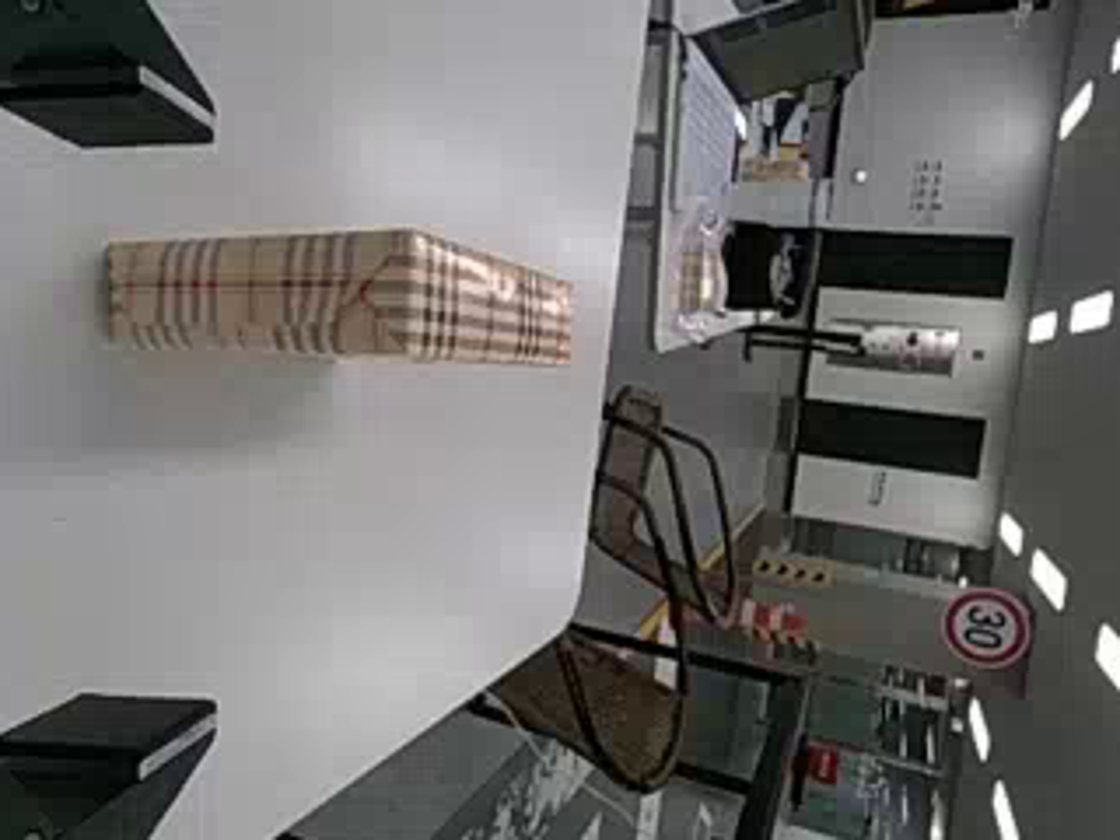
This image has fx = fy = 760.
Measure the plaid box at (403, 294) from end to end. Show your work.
Real span ≈ 13.7 cm
Edges: (109, 282), (567, 302)
Span in pixels = √((567 − 109)² + (302 − 282)²) = 458 px
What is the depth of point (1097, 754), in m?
4.944
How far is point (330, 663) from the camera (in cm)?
35.4
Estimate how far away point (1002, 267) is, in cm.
946.3
